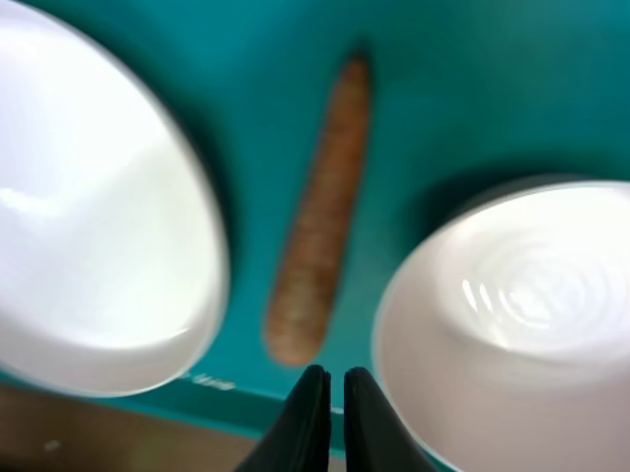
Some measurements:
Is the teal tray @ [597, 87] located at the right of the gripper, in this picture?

yes

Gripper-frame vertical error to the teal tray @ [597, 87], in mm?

You'd move 56 mm up.

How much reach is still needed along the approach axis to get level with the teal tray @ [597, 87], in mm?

Estimated 80 mm.

